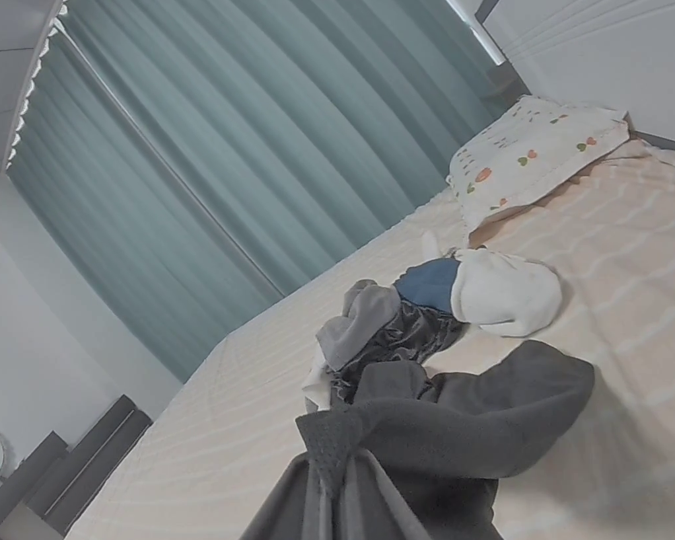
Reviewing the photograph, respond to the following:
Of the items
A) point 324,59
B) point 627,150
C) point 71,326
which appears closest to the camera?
point 627,150

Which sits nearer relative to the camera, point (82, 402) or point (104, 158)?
point (104, 158)

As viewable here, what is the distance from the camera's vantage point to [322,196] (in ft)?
5.97

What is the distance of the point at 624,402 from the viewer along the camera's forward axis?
10.01 inches

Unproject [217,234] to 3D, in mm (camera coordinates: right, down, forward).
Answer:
(-760, -227, 2096)

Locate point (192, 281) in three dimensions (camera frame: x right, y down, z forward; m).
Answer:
(-1.043, 0.085, 2.345)

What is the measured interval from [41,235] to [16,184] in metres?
0.60

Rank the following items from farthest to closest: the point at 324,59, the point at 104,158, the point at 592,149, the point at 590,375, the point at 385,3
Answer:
the point at 104,158 > the point at 324,59 > the point at 385,3 > the point at 592,149 > the point at 590,375

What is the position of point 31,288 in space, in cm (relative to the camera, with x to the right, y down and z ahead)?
(-256.8, 14.8, 225.2)

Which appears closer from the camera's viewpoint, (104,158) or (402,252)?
(402,252)

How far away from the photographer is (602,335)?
0.33 metres

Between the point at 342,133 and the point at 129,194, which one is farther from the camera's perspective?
the point at 129,194

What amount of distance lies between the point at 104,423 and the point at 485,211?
119.98 inches

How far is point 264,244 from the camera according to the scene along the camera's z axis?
2049 mm

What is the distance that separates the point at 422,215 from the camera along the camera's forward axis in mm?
1249

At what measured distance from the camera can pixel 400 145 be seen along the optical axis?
1.61m

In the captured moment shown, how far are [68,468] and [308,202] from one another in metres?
2.60

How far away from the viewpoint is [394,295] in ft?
1.93

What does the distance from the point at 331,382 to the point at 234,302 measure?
1899mm

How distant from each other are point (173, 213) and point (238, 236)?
497mm

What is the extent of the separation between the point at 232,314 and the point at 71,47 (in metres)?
2.24

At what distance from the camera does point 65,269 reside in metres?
2.56

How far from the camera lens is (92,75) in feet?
5.79
